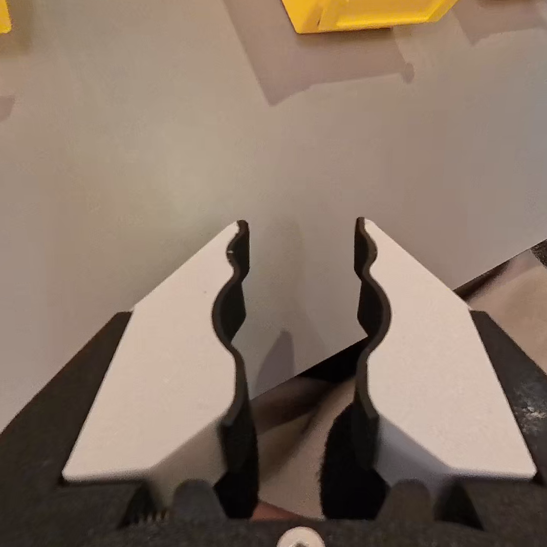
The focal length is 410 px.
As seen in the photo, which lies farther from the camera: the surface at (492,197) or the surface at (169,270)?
The surface at (492,197)
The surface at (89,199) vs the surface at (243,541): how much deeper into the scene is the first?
0.137 meters
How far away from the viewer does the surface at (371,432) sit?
0.071 meters
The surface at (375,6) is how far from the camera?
0.221 meters
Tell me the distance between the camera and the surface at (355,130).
0.245 meters
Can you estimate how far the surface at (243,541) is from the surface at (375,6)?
0.255 meters
